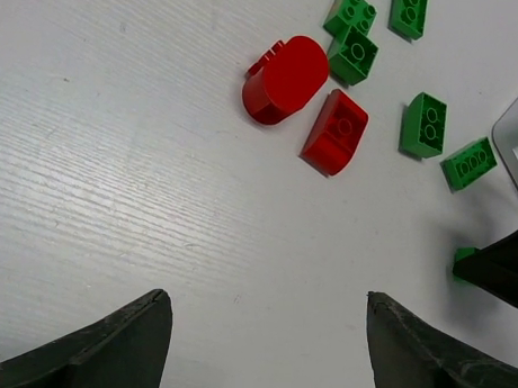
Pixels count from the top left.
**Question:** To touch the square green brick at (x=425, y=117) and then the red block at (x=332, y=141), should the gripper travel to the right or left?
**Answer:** left

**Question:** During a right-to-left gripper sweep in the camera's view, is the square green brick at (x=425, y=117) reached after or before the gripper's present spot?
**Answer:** before

